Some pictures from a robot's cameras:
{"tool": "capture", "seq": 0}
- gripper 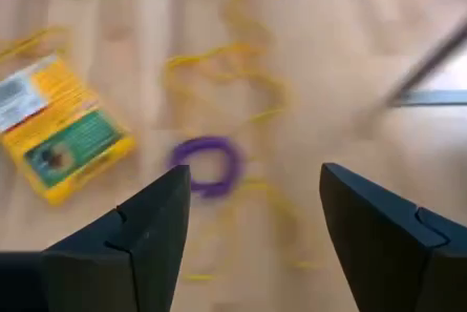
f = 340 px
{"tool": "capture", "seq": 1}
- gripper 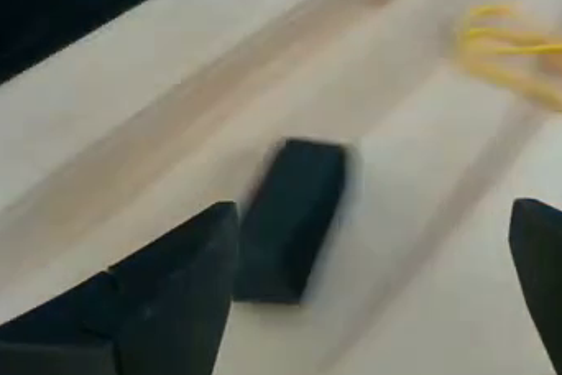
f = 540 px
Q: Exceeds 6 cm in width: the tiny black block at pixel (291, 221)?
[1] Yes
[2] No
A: [2] No
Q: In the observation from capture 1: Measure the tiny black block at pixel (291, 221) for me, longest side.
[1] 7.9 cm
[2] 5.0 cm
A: [2] 5.0 cm
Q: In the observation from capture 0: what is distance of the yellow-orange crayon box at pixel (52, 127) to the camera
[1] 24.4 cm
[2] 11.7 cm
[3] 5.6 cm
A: [1] 24.4 cm
